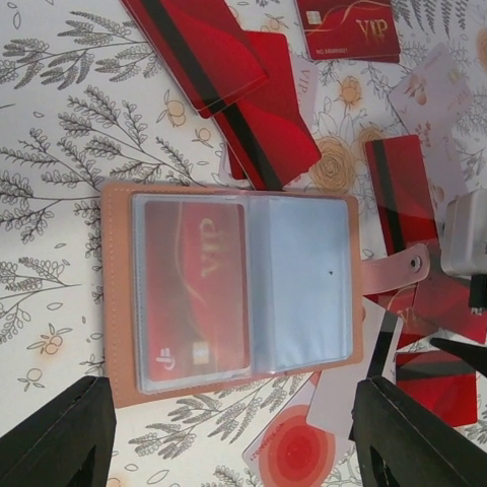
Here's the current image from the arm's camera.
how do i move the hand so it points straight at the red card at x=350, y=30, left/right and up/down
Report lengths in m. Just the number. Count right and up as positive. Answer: [+0.077, +0.076]
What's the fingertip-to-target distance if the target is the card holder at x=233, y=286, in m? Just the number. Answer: 0.133
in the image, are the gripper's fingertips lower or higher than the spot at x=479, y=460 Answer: higher
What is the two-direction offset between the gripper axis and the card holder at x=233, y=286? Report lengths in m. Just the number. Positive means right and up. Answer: [-0.001, -0.045]
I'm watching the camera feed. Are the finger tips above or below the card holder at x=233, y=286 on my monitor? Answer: below
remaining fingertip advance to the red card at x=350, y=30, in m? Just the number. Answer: 0.255
